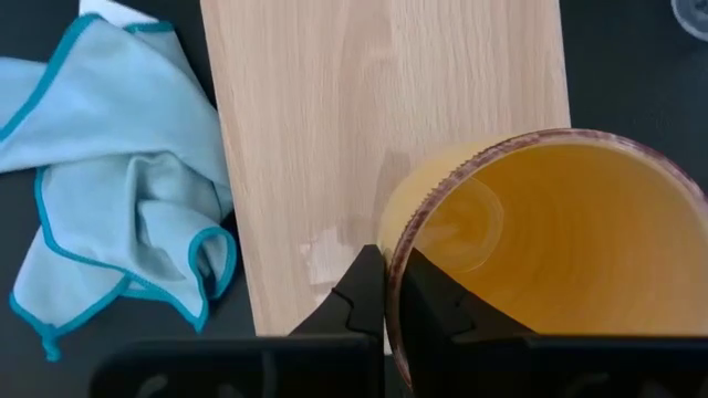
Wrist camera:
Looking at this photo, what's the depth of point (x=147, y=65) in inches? 8.4 in.
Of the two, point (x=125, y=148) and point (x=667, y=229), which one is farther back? Point (x=125, y=148).
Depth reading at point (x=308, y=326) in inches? 2.4 in.
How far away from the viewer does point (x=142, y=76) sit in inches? 8.4 in.
